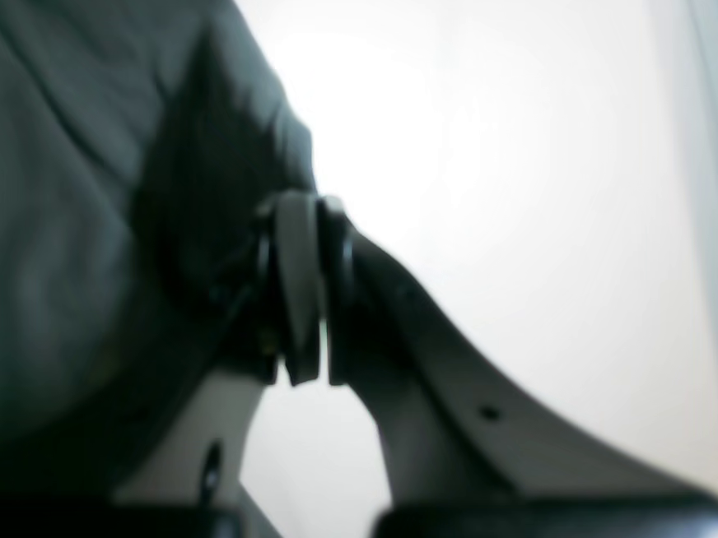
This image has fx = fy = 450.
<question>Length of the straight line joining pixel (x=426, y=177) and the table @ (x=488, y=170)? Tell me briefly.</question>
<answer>Best guess: 0.053 metres.</answer>
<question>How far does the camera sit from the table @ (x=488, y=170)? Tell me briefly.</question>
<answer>0.323 metres from the camera.</answer>
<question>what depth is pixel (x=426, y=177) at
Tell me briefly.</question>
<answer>Around 0.298 metres.</answer>
